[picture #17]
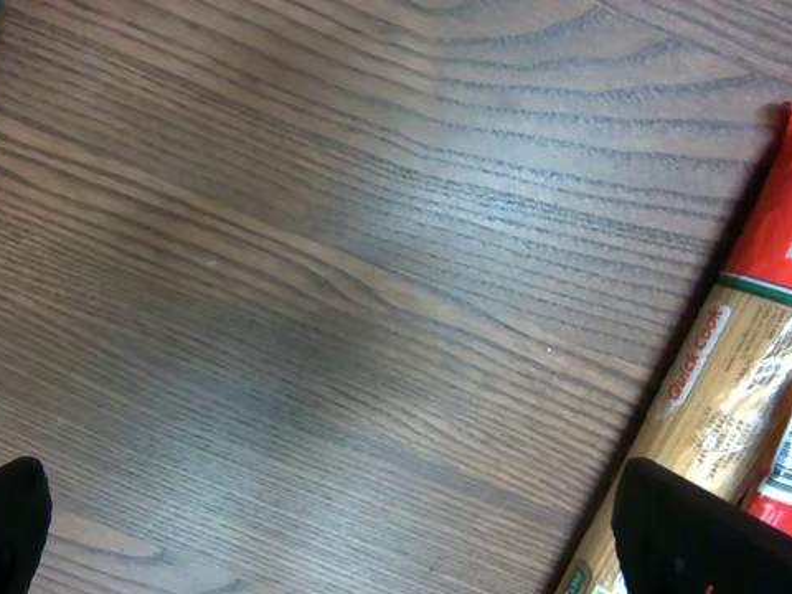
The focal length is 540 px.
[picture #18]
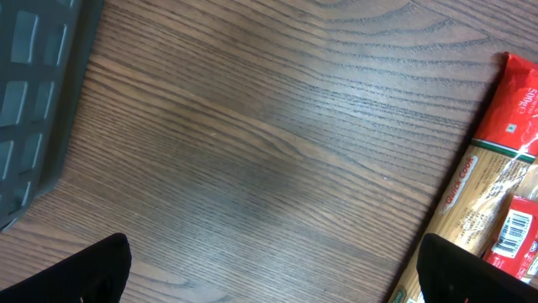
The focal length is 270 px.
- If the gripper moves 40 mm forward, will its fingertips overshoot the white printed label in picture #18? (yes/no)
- no
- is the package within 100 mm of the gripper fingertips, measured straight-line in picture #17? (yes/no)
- no
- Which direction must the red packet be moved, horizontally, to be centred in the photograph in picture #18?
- left
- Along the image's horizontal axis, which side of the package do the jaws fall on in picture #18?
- left
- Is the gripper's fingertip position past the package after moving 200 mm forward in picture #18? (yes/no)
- yes
